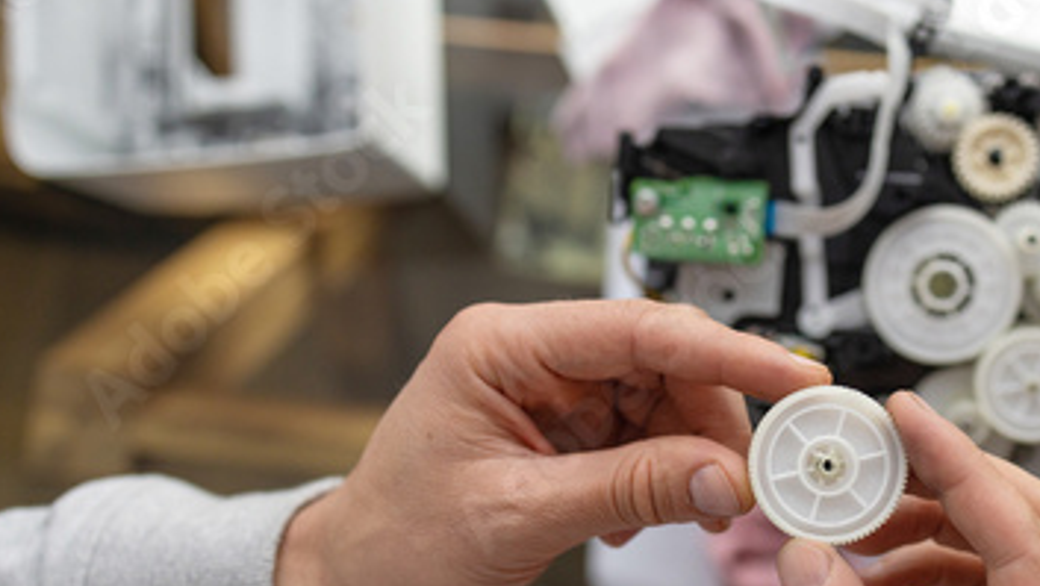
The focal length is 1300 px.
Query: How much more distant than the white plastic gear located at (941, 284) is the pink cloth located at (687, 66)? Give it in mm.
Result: 148
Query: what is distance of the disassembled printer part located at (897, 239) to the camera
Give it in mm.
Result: 549
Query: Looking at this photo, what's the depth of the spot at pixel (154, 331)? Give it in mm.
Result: 829
